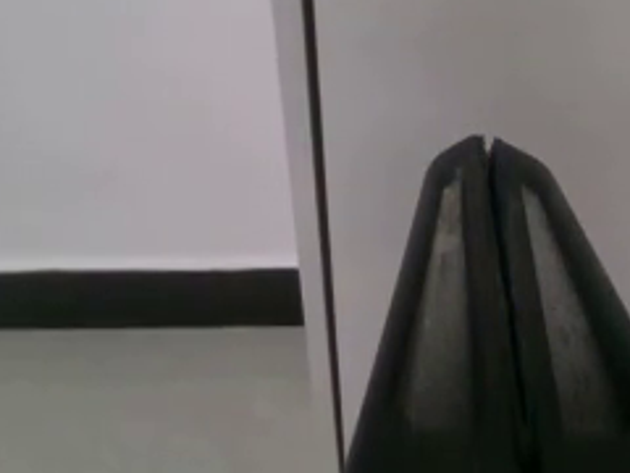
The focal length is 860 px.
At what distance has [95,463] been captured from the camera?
69.8 centimetres

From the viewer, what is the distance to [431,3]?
0.807 feet

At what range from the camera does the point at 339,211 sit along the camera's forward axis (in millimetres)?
301

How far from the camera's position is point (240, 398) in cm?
72.5

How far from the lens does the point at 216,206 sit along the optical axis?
682 millimetres

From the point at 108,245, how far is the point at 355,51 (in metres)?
0.498

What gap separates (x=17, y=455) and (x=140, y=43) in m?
0.342

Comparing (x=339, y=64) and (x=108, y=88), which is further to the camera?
(x=108, y=88)

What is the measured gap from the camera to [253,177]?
2.164 feet

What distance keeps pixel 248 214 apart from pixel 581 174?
421 mm

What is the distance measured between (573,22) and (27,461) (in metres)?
0.593

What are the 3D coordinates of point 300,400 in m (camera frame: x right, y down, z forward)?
(-0.010, 0.134, 0.720)

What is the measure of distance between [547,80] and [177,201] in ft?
1.485

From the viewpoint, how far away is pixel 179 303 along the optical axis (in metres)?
0.752

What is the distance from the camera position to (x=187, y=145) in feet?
2.104

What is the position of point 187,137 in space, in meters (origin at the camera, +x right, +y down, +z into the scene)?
(-0.090, -0.071, 0.637)

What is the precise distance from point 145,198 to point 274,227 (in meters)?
0.100

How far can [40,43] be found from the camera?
0.590m

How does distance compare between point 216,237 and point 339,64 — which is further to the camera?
point 216,237

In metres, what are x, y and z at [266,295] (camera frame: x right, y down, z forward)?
(-0.039, 0.049, 0.739)
